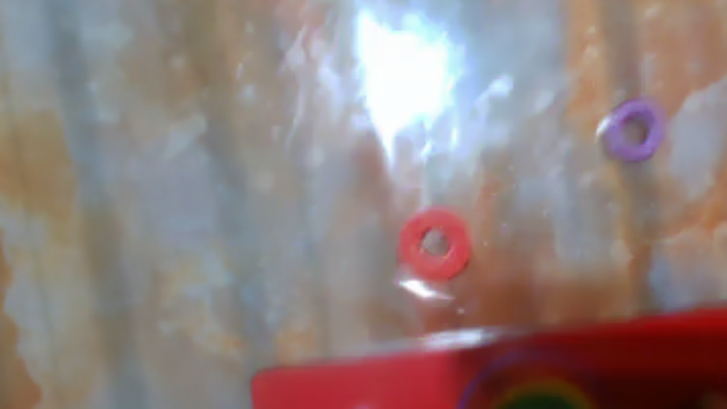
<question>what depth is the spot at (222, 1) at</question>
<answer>31.5 centimetres</answer>
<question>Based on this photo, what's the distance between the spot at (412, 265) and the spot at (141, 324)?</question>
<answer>9.4 centimetres</answer>
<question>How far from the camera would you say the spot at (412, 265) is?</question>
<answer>31.0 centimetres</answer>
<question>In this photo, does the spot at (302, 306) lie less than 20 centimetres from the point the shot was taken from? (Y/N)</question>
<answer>N</answer>
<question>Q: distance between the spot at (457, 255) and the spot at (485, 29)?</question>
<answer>7.6 centimetres</answer>
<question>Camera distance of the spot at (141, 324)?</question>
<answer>32.0 centimetres</answer>
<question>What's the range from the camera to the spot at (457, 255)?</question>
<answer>30.8 centimetres</answer>
